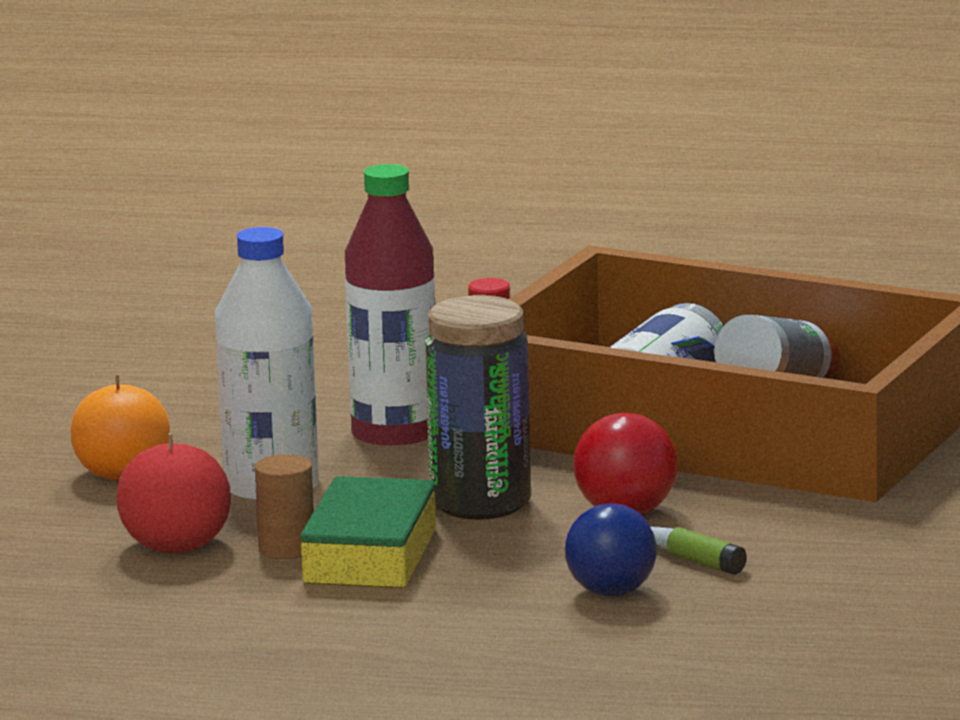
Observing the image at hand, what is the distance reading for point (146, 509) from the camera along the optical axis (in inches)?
110.07

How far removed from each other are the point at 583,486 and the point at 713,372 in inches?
4.96

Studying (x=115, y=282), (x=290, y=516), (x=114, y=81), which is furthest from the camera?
(x=114, y=81)

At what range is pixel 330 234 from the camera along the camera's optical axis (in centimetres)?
343.1

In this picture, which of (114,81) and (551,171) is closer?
(551,171)

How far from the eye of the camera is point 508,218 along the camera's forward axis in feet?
11.34

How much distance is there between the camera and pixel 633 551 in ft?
8.91

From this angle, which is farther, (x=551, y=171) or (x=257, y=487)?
(x=551, y=171)

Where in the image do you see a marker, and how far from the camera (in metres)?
(702, 549), 2.777 metres

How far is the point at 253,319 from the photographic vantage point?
2.87 meters

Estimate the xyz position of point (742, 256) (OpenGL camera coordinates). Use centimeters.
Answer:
(19.7, 7.8, -335.5)

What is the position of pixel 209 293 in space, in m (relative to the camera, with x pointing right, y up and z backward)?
(-0.200, 0.049, -3.306)

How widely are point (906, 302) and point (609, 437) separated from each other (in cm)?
30.2

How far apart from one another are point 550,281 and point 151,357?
0.995 ft

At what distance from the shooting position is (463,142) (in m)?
3.65

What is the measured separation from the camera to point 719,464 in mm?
2924

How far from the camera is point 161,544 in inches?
110.52

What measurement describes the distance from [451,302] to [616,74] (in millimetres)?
990
